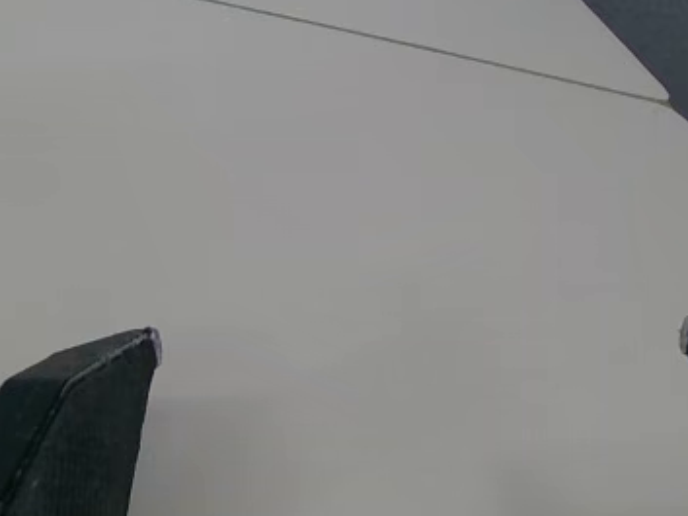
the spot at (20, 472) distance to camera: 64mm
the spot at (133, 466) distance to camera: 91mm
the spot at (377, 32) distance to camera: 275mm
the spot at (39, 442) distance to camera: 67mm
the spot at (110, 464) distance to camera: 84mm
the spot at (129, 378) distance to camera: 90mm
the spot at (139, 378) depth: 94mm
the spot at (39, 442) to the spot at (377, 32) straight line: 232mm
